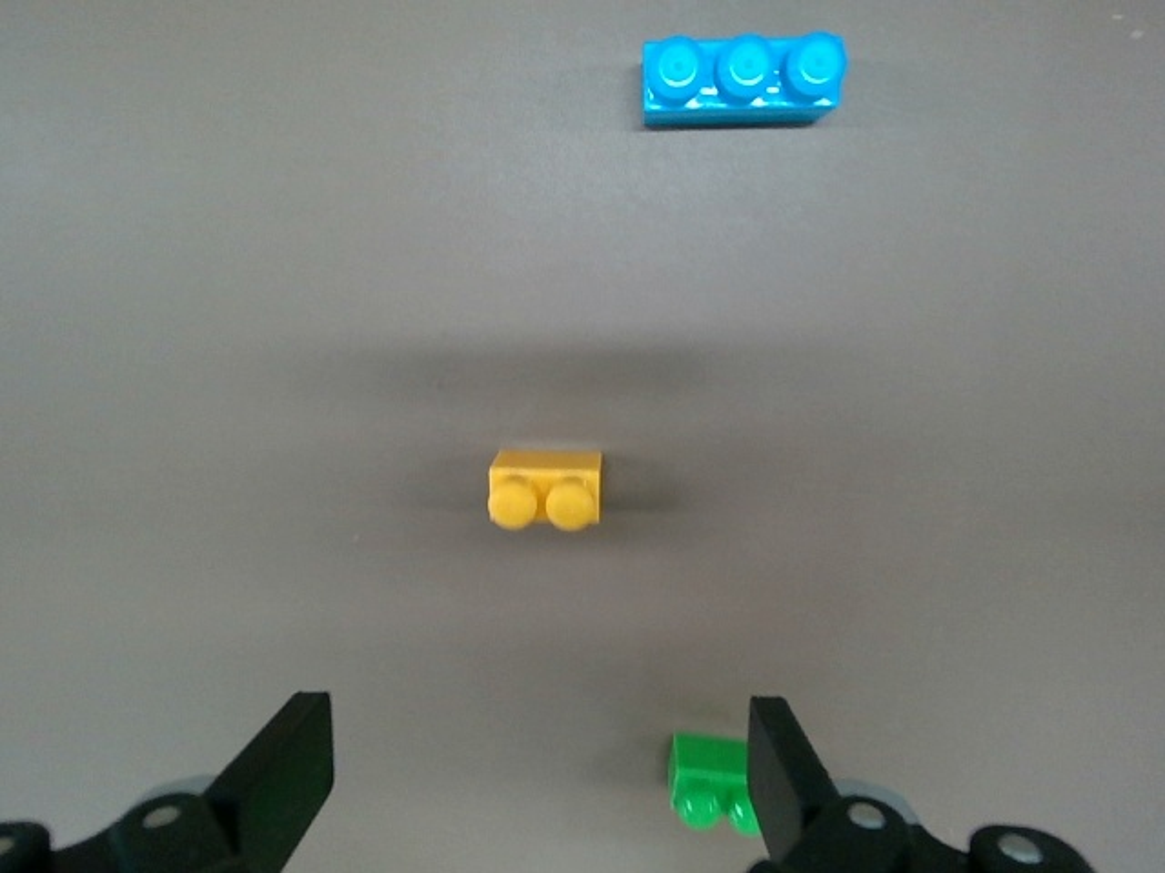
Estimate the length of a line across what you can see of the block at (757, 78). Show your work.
Real size ≈ 9.2 cm
Edges: (643, 80), (843, 77)
Size in the image = √((843 - 643)² + (80 - 77)²) = 200 px
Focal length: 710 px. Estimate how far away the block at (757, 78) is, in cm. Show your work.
Distance = focal length · real size / size in the image = 710 · 9.2 / 200 = 32.7 cm
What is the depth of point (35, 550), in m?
0.459
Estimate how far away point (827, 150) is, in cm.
37.6
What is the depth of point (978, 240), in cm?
38.6
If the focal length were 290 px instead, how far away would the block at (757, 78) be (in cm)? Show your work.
Distance = focal length · real size / size in the image = 290 · 9.2 / 200 = 13.3 cm
